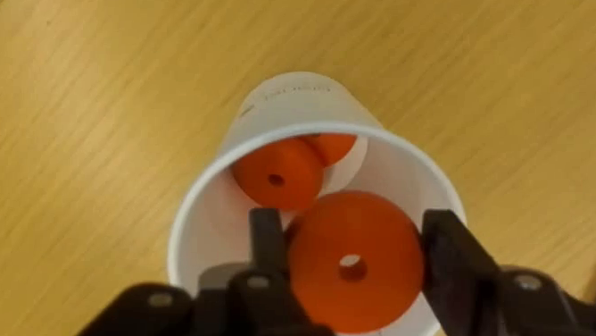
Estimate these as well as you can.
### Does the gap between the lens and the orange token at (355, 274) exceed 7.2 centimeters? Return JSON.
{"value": true}

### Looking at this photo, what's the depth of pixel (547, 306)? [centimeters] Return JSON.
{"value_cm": 12.3}

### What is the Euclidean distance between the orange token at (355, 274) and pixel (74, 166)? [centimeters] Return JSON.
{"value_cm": 17.7}

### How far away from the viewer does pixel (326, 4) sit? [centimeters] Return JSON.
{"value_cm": 27.1}

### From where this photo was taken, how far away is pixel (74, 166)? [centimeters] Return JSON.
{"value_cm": 29.5}

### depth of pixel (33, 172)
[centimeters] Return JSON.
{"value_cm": 29.5}

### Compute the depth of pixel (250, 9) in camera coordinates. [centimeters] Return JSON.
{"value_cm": 27.1}

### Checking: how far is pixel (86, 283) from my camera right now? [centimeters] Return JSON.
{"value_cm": 32.0}

